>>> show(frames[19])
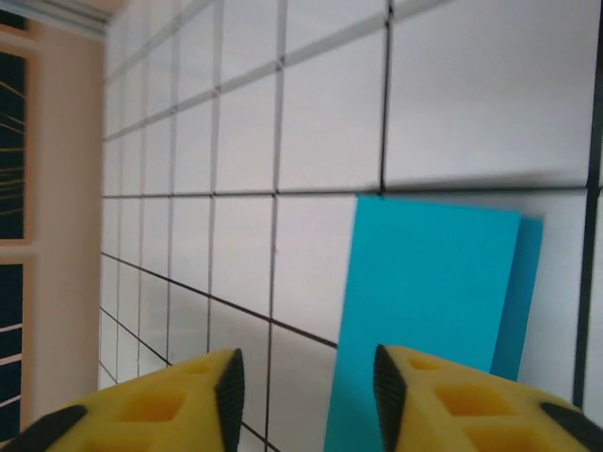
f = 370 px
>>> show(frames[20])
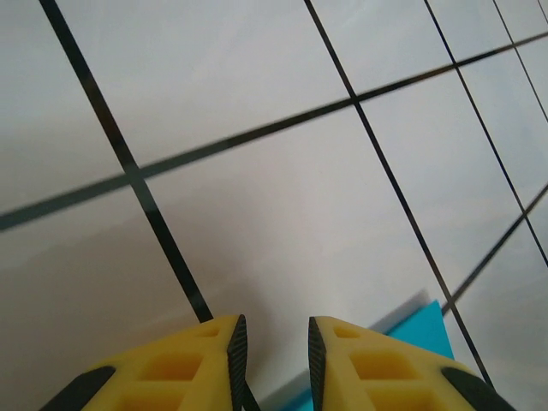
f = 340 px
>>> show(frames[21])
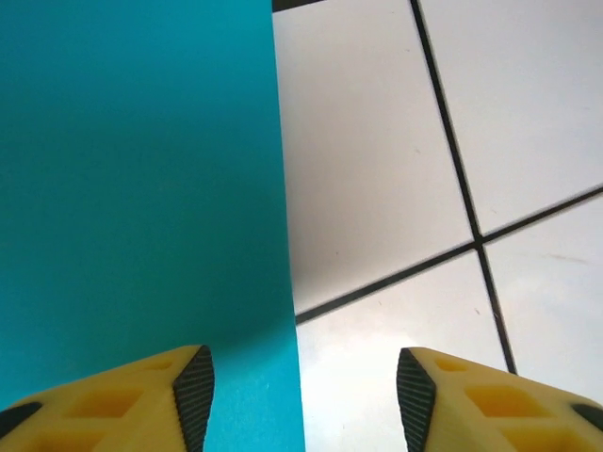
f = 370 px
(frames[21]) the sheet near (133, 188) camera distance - 11cm.
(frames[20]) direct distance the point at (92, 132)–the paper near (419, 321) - 13cm.
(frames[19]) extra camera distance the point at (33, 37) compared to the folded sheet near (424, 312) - 44cm.
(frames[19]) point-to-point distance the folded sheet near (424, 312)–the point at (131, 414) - 15cm.
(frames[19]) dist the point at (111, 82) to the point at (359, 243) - 60cm.
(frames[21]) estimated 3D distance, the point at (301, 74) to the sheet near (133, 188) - 6cm.
